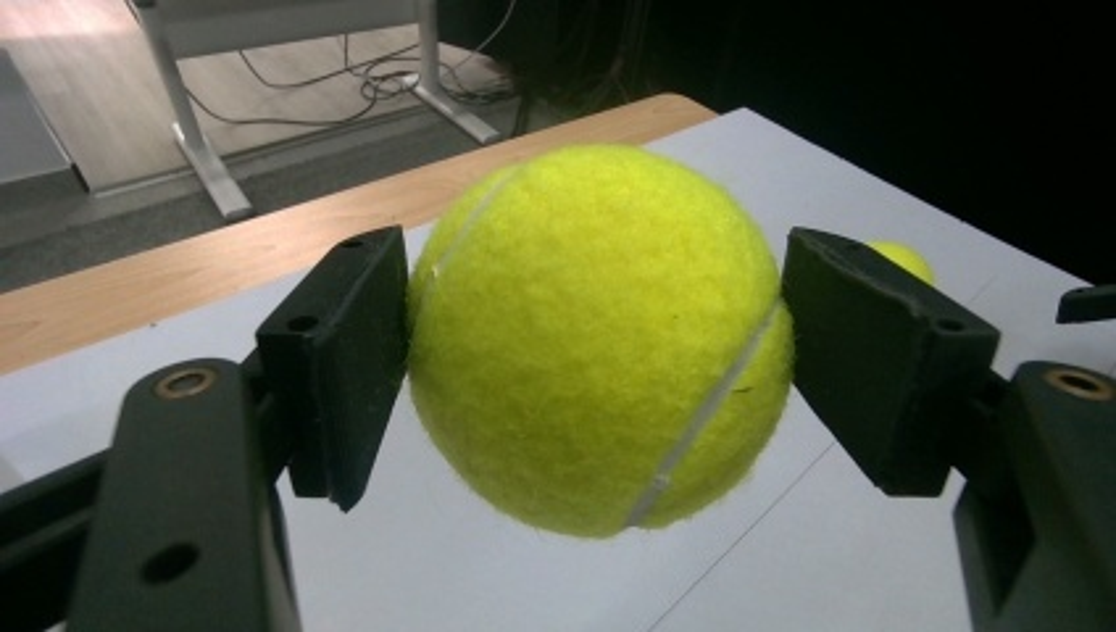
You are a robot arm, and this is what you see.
The breadth of the tennis ball at (x=598, y=317) is about 6.6cm.
